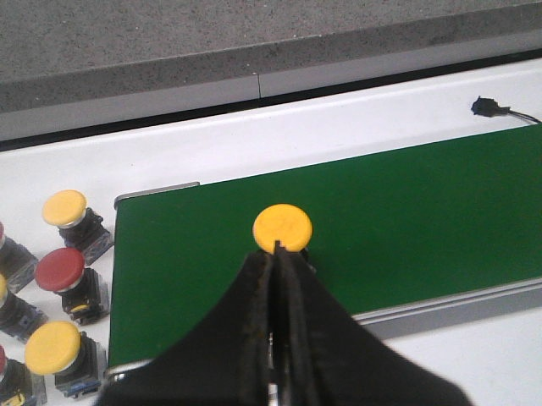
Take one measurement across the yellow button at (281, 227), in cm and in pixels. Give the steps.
Real size ≈ 4.2 cm
Opposite edges: (252, 230), (310, 226)
Size in the image = √((310 - 252)² + (230 - 226)²) = 58 px
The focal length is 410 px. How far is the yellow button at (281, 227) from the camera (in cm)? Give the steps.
Distance from the camera = focal length × real size / size in the image = 410 × 4.2 / 58 = 29.7 cm
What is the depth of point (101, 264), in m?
0.42
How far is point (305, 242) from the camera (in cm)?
28.5
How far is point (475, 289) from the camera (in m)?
0.31
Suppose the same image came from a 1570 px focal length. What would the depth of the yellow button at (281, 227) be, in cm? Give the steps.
Distance from the camera = focal length × real size / size in the image = 1570 × 4.2 / 58 = 113.7 cm
